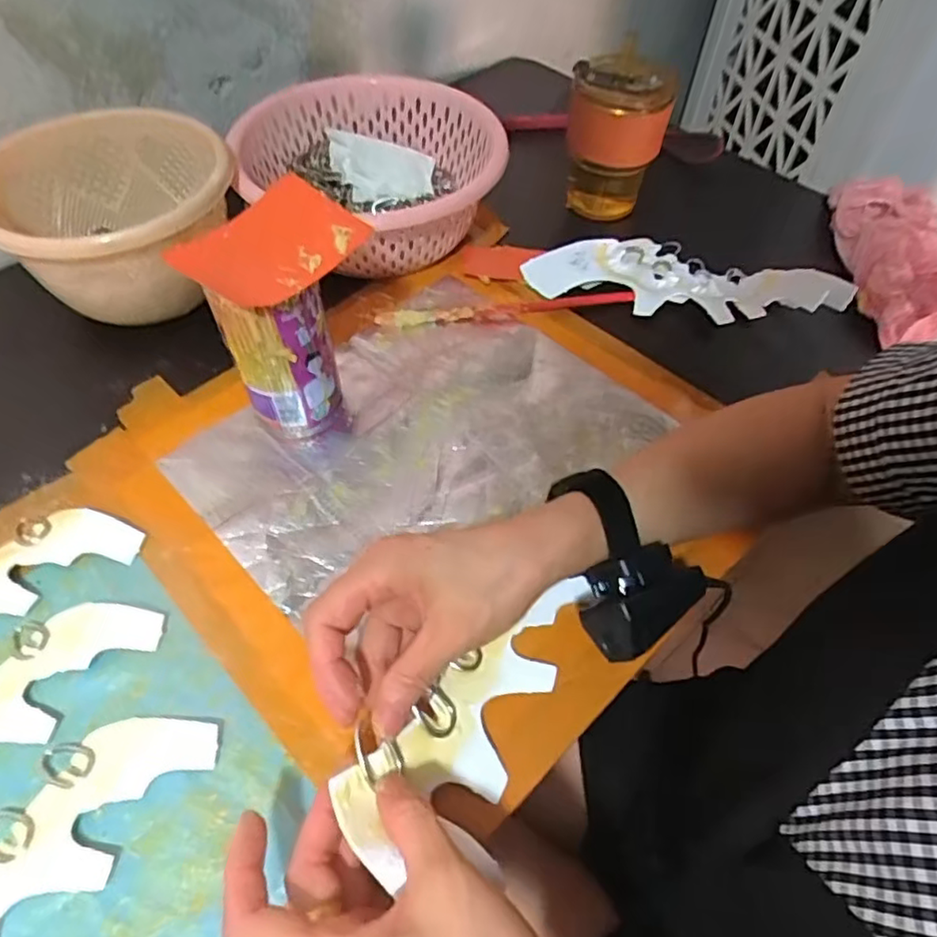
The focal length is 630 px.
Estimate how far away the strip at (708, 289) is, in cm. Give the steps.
Edges: (538, 255), (841, 311)
Real size ≈ 26.1 cm
Size in the image = √((841 - 538)² + (311 - 255)²) = 308 px
Distance = focal length × real size / size in the image = 630 × 26.1 / 308 = 53.4 cm
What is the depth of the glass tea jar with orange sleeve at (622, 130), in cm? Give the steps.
Edges: (630, 39), (611, 221)
Real size ≈ 16.7 cm
Size in the image = √((630 - 611)² + (221 - 39)²) = 183 px
Distance = focal length × real size / size in the image = 630 × 16.7 / 183 = 57.5 cm
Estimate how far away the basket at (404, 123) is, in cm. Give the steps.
Edges: (226, 142), (508, 142)
Real size ≈ 24.8 cm
Size in the image = 508 - 226 = 282 px
Distance = focal length × real size / size in the image = 630 × 24.8 / 282 = 55.4 cm
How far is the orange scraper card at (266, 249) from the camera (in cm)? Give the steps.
Edges: (163, 254), (371, 228)
Real size ≈ 12.3 cm
Size in the image = √((371 - 163)² + (254 - 228)²) = 210 px
Distance = focal length × real size / size in the image = 630 × 12.3 / 210 = 36.9 cm
